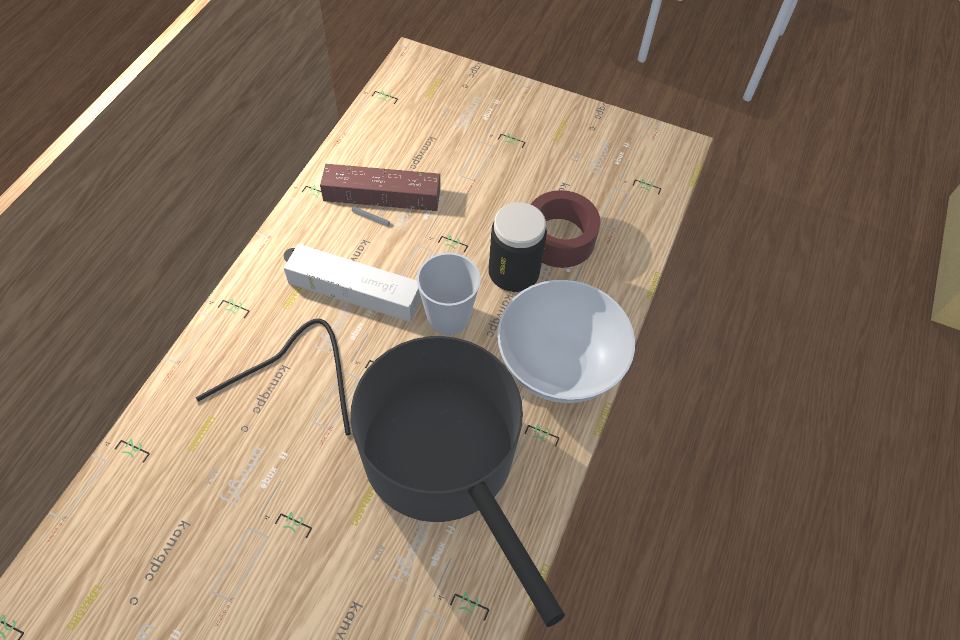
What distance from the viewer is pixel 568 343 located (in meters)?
1.089

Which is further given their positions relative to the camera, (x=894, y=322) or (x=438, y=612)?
(x=894, y=322)

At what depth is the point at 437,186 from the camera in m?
1.184

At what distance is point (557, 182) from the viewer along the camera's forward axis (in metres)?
1.247

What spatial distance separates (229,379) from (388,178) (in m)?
0.382

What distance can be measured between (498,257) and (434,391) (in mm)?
203

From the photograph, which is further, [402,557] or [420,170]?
[420,170]

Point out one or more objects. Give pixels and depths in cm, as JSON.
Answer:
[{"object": "box", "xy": [353, 282], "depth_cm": 108.6}]

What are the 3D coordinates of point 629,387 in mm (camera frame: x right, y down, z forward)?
(391, 176, 2043)

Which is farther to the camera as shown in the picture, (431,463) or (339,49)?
(339,49)

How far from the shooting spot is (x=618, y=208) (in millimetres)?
1223

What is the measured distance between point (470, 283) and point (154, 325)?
599mm

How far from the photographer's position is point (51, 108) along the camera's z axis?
97.85 inches

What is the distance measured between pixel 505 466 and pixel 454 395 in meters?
0.168

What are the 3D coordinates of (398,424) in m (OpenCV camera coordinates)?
(-0.106, 0.136, 1.017)

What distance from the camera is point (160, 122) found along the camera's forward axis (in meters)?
1.147

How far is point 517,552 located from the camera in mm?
810

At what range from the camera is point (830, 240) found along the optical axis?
231.9 cm
